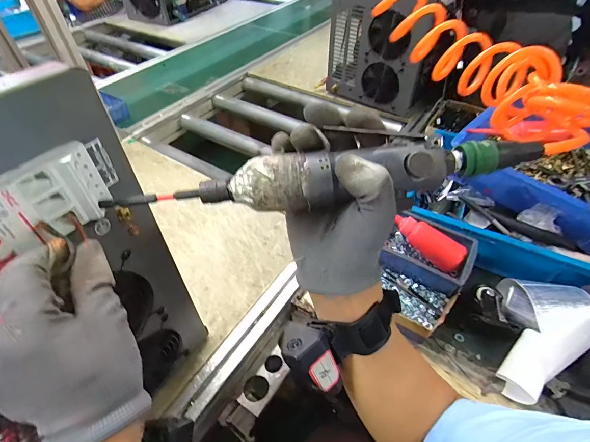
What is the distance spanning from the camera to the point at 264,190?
231 millimetres

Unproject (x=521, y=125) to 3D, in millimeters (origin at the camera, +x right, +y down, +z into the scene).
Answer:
(266, -112, 388)

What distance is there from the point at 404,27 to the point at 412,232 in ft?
0.944

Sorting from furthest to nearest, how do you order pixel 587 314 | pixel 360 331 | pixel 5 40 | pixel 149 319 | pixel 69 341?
pixel 5 40
pixel 587 314
pixel 149 319
pixel 360 331
pixel 69 341

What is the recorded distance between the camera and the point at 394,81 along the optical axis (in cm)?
90.6

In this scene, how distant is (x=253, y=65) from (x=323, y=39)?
0.910ft

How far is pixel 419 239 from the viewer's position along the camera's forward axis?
0.522 metres

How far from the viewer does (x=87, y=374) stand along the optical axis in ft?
0.607

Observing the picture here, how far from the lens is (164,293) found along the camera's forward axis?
1.237 feet

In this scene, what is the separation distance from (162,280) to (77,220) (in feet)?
0.469

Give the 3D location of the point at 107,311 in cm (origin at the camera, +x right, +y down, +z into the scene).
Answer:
(-11.8, 5.7, 20.9)

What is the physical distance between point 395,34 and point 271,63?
36.15 inches

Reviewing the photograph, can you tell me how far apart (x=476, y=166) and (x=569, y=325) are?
350mm

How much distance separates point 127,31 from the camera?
69.39 inches

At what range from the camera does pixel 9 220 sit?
0.670ft

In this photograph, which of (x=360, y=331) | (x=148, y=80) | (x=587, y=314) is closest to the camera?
(x=360, y=331)

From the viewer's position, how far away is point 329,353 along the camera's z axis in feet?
0.865

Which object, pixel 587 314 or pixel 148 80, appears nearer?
pixel 587 314

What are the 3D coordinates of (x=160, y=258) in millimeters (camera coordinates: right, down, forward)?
(-144, 41, 354)

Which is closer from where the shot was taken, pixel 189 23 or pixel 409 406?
pixel 409 406

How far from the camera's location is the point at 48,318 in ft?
0.593

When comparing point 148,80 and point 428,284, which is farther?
point 148,80

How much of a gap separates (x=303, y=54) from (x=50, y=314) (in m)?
1.255
